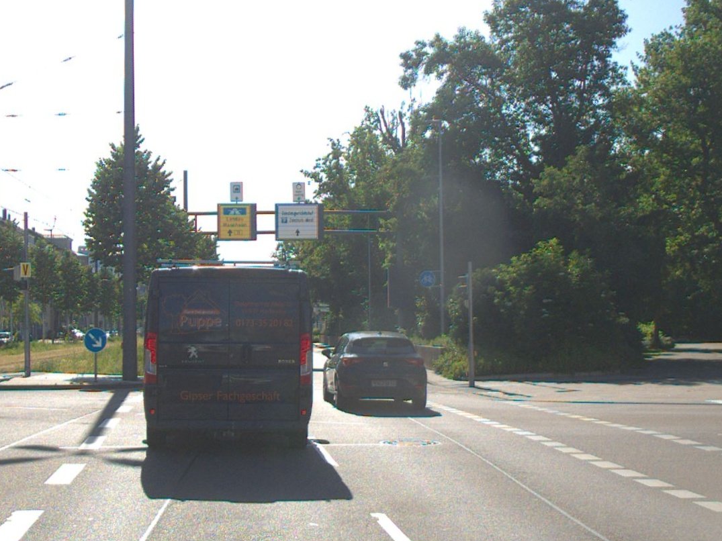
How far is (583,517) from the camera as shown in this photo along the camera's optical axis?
872cm

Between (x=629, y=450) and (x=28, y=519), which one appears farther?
(x=629, y=450)

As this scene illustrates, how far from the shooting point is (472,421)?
17192 millimetres

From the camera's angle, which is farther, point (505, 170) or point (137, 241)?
point (505, 170)

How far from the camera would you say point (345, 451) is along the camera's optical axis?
13047 millimetres

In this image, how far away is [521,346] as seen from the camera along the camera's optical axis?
36.6 metres

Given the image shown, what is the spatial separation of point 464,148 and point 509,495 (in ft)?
132

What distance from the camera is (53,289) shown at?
7528 centimetres

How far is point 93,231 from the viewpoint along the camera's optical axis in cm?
3569

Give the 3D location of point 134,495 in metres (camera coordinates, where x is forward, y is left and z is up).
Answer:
(9.42, 2.00, -1.90)

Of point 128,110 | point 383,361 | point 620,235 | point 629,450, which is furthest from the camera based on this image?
point 620,235

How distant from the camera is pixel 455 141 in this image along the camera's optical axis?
49.4 meters

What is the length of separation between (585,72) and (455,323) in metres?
19.3

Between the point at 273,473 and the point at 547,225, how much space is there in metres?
30.9

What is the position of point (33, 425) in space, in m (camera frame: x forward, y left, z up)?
(15.72, 4.86, -2.19)

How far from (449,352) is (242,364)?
79.6 feet

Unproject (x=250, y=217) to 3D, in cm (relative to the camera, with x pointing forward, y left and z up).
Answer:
(5209, 533, 242)

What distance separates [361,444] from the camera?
13782mm

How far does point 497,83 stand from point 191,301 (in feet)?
156

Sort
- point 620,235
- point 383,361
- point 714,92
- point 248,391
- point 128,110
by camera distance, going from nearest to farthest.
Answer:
point 248,391 → point 383,361 → point 128,110 → point 620,235 → point 714,92

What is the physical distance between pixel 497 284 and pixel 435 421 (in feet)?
67.3

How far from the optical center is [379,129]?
7848 centimetres

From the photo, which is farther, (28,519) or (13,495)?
(13,495)
